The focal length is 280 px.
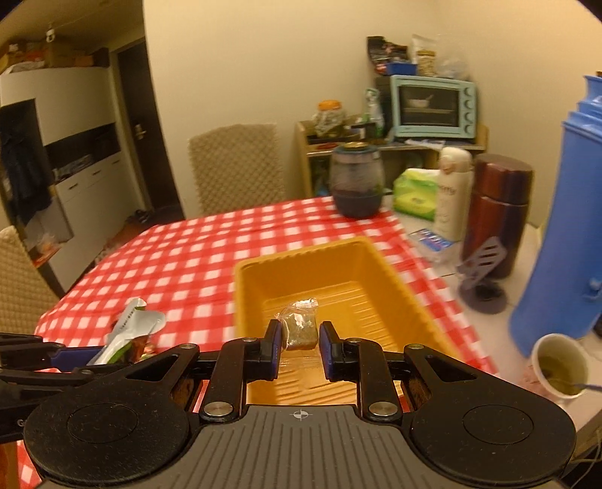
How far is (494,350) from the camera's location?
0.963 ft

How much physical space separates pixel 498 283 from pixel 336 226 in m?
0.358

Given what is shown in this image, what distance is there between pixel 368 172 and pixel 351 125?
2.104 feet

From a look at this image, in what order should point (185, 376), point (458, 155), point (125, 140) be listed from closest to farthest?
point (185, 376)
point (458, 155)
point (125, 140)

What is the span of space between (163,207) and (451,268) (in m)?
3.370

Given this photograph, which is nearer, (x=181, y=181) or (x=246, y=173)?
(x=246, y=173)

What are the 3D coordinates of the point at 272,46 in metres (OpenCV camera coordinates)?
(-0.142, -1.083, 1.116)

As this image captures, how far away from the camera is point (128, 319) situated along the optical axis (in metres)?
0.182

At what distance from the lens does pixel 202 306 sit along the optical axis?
0.441 meters

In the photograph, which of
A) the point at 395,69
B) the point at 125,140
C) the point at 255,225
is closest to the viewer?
the point at 255,225

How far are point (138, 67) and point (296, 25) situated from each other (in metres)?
2.316

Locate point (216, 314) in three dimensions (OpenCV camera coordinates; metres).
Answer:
(-0.130, 0.085, 0.421)

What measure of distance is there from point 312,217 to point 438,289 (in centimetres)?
35.1

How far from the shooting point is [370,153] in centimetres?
56.3

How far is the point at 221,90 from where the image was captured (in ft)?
3.997

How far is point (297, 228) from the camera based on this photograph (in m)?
0.624

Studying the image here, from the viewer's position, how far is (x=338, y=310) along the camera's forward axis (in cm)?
40.0

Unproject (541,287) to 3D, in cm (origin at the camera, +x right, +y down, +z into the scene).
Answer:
(29.4, 3.4, 24.8)

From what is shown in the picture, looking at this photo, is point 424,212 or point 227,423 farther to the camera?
point 424,212

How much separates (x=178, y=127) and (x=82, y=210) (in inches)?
57.32

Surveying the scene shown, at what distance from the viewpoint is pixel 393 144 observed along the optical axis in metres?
1.109

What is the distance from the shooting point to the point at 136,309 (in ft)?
0.614

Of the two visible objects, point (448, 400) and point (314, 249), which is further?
point (314, 249)
